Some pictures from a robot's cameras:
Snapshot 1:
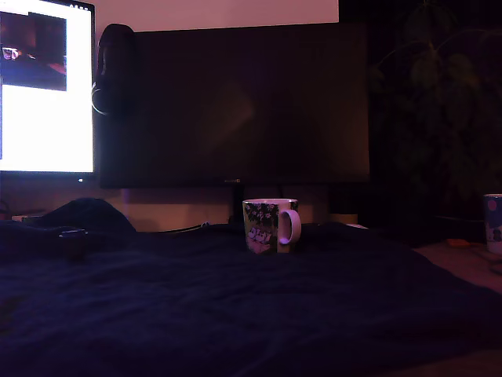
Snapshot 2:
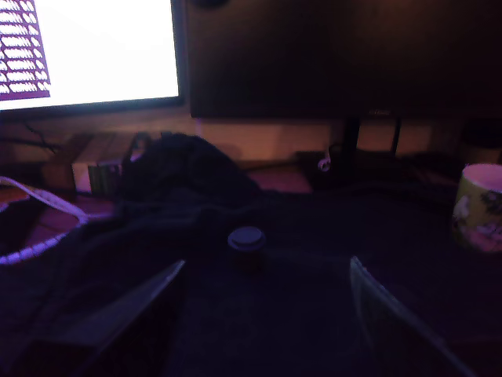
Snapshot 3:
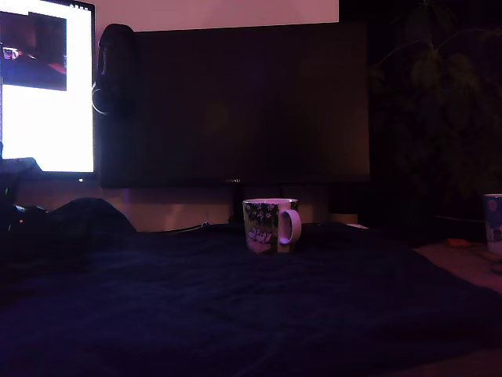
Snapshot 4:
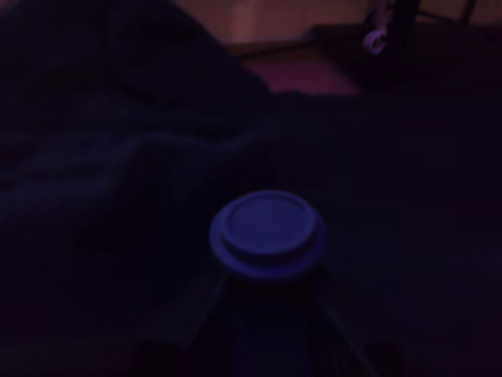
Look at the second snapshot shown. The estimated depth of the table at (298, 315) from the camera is 11.8 in.
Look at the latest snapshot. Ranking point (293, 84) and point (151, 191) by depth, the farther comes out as point (293, 84).
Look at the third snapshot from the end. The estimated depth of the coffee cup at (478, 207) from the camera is 14.7 in.
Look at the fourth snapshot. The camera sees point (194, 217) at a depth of 5.9 in.
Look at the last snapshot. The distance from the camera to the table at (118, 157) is 5.5 in.
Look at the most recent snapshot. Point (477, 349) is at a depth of 4.6 in.
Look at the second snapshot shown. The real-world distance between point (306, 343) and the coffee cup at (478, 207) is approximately 9.5 in.
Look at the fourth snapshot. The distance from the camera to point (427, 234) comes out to 6.1 in.
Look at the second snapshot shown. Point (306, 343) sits 10.8 in from the camera.
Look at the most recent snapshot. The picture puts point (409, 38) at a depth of 14.3 in.
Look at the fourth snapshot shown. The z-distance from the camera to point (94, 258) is 5.0 in.
